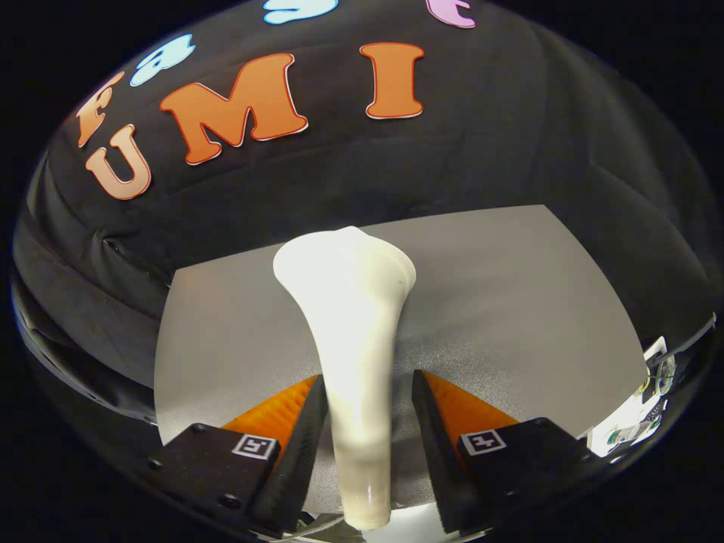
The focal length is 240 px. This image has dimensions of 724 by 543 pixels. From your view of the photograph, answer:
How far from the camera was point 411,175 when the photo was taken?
0.739 meters

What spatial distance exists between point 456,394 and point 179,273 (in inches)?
14.18

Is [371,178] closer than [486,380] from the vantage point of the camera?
No

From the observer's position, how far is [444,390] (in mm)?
106

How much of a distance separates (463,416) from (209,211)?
889 mm

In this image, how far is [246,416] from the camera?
79 mm

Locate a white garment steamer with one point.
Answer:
[354, 317]

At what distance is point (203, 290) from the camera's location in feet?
0.797

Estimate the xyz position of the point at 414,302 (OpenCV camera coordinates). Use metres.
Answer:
(0.044, 0.030, 0.199)

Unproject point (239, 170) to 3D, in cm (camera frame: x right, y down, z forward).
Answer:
(-37.4, -35.1, 60.8)

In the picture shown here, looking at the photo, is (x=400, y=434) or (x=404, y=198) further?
(x=404, y=198)

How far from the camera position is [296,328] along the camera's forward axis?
19.5cm

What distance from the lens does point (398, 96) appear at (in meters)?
0.498

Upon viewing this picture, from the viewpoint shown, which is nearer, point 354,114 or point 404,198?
point 354,114

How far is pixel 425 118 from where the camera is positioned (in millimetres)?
563

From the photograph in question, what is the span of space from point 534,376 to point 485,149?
0.833m

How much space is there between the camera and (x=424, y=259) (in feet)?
0.754

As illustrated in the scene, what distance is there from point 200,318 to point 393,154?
27.96 inches
